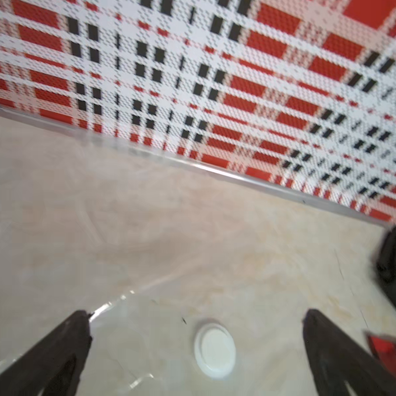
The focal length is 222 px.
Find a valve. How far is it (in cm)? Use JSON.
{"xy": [215, 350], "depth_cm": 28.5}
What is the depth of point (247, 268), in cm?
36.9
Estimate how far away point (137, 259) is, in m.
0.328
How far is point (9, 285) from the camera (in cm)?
26.7
